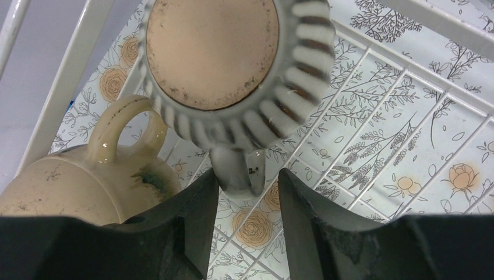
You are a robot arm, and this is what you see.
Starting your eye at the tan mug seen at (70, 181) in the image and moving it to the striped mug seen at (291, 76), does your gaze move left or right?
right
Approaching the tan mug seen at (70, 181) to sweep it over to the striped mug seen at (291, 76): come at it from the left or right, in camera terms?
left
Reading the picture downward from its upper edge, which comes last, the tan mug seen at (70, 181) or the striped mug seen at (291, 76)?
the tan mug
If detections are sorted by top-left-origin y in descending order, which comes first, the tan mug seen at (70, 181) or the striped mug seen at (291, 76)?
the tan mug
